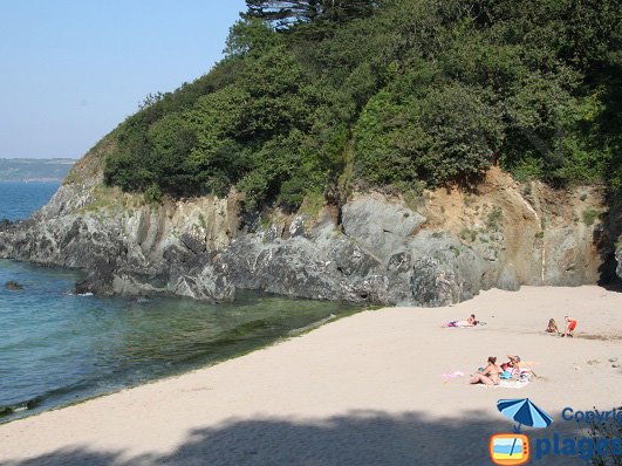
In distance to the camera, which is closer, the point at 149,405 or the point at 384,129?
the point at 149,405

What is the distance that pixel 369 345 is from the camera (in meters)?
21.5

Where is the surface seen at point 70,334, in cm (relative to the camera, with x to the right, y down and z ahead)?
(-939, 396, 2536)

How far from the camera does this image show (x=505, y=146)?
32.2 metres

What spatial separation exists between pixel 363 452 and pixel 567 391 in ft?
18.1

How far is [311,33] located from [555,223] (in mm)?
32029

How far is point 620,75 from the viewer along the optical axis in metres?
30.1

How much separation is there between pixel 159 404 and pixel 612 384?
10843 mm

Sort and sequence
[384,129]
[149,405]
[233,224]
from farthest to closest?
[233,224] → [384,129] → [149,405]

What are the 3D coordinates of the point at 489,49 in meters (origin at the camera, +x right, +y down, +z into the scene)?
(8.94, -9.20, 32.73)

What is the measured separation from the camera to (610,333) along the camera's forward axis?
21299mm

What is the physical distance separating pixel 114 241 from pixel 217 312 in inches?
726

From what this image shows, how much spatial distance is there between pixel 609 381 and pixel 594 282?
15319 mm

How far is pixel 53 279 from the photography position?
129ft

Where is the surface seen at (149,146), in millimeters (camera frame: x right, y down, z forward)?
(-12118, -6454, 48652)

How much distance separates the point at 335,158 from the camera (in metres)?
37.4

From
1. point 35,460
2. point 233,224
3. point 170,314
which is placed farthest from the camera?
point 233,224

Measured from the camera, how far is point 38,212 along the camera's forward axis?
5332 cm

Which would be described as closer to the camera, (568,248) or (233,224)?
(568,248)

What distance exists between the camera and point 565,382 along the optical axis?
15.7 m

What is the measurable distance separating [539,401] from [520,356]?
4.60m

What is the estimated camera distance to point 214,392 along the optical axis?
17183mm
